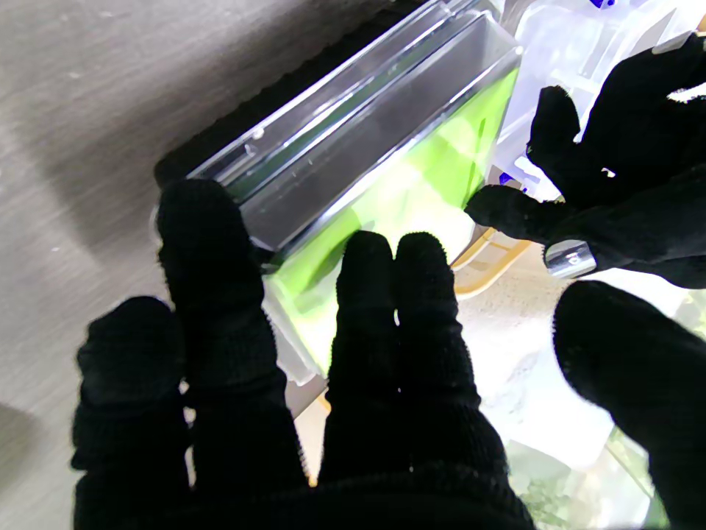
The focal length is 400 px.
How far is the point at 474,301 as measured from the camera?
0.44m

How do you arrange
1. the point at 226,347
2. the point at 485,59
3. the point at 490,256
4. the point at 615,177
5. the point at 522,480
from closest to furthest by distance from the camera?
1. the point at 226,347
2. the point at 485,59
3. the point at 615,177
4. the point at 522,480
5. the point at 490,256

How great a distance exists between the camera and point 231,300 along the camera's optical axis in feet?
0.24

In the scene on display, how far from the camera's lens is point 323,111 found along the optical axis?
0.13 meters

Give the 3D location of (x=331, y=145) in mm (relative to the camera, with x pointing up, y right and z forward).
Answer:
(39, -7, 131)

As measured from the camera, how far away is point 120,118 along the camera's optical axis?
11.2 cm

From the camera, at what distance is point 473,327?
0.42 metres

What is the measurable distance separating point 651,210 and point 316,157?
0.11m

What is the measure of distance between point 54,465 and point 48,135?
15.9 centimetres

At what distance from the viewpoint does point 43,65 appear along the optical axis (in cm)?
9.1

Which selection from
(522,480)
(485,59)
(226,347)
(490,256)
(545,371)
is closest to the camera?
(226,347)

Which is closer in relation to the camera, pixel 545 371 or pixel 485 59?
pixel 485 59

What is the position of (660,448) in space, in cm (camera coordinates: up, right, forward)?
(-2.9, 4.8, 6.5)

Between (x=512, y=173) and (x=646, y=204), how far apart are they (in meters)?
0.19

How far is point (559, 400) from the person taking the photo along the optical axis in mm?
360

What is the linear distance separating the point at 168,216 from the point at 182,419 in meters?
0.04

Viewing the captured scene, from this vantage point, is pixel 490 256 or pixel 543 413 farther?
pixel 490 256

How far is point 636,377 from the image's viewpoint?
7.0 centimetres

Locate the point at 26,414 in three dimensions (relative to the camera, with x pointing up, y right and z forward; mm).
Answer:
(-58, -127, 148)

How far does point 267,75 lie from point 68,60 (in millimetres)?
64

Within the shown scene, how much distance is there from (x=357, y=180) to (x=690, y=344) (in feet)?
0.30

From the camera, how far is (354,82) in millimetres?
135

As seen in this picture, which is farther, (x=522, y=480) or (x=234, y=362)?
(x=522, y=480)
